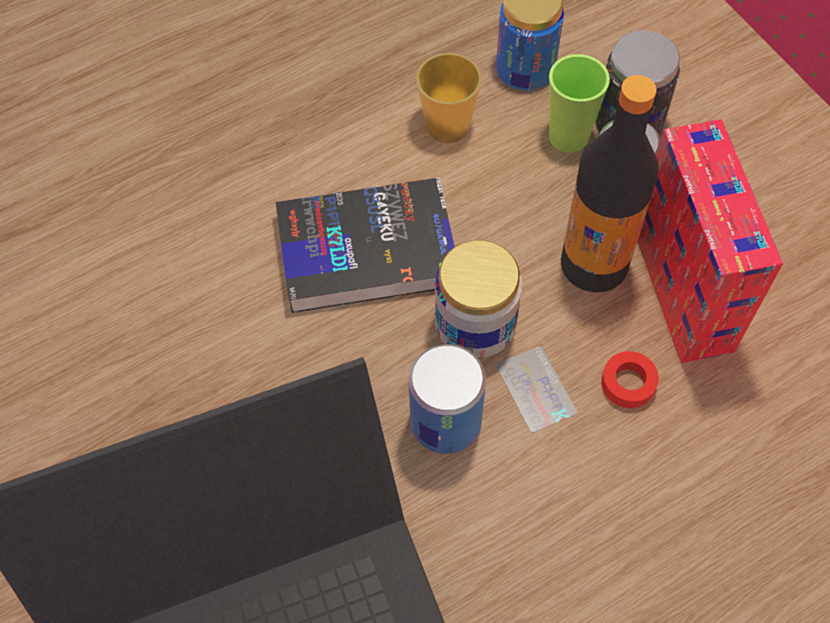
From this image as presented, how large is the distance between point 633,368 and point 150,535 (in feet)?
1.706

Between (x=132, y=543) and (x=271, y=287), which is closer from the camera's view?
(x=132, y=543)

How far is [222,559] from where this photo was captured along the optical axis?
104.2 centimetres

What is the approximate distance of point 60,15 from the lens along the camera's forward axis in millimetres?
2651

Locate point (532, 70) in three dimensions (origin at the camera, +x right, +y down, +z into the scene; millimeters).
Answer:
(139, -285, 1320)

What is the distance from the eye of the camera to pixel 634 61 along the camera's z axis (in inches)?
48.15

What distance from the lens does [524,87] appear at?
4.422ft

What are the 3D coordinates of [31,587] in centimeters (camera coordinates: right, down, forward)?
(-33.8, 24.4, 98.2)

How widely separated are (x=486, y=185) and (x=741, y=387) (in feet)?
1.201

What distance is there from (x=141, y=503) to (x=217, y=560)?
0.370 feet

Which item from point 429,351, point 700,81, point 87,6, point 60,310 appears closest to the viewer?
point 429,351

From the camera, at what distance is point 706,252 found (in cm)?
104.4

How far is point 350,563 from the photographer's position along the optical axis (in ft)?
3.528

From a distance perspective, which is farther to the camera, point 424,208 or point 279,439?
point 424,208

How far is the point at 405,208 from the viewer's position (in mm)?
1246

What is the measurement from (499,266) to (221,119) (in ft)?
5.000

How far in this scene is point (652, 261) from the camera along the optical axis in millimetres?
1215
